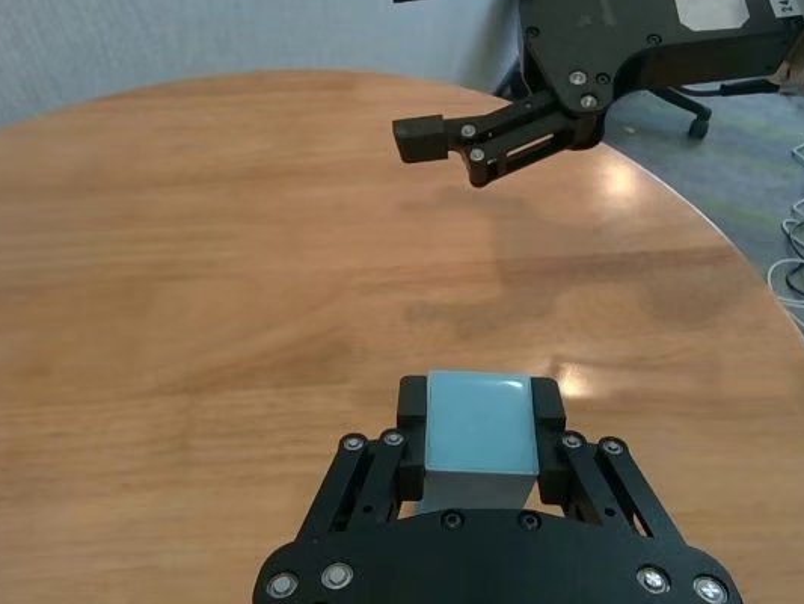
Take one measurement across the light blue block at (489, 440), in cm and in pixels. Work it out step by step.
Actual size ≈ 2.8 cm
Opposite edges: (426, 440), (534, 440)
Apparent size = 534 - 426 = 108 px
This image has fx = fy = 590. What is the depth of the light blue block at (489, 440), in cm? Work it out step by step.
Depth = focal length × actual size / apparent size = 590 × 2.8 / 108 = 15.3 cm
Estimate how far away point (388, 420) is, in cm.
27.4
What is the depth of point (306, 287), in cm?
33.0
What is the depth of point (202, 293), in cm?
32.4
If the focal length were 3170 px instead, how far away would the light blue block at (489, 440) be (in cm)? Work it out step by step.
Depth = focal length × actual size / apparent size = 3170 × 2.8 / 108 = 82.2 cm
